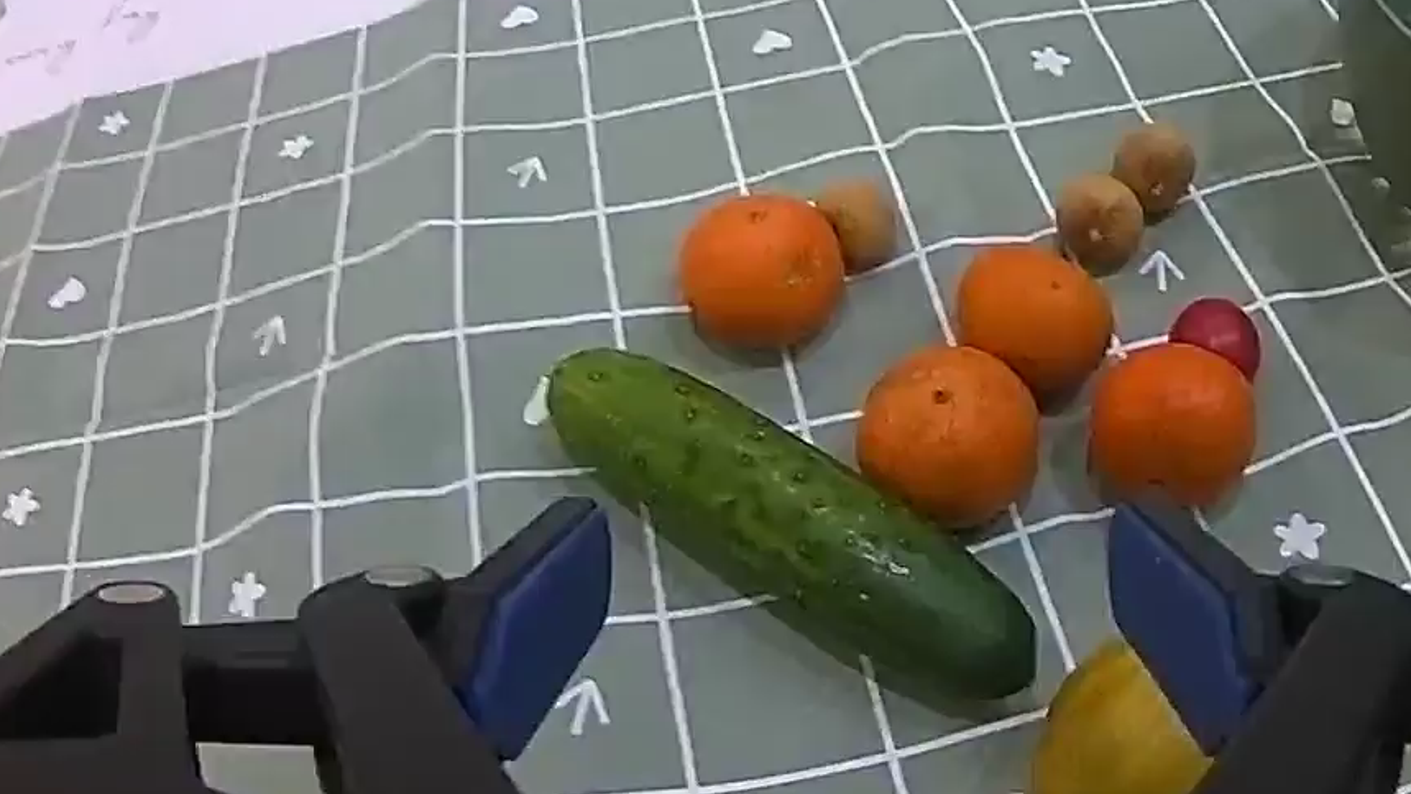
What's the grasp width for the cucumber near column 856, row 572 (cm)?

I'd say 3.8 cm.

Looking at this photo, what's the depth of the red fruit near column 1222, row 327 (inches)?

Looks like 12.8 in.

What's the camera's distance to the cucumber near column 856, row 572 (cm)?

Estimated at 27.0 cm.

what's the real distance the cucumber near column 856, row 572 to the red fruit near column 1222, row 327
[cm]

Just about 12.6 cm.

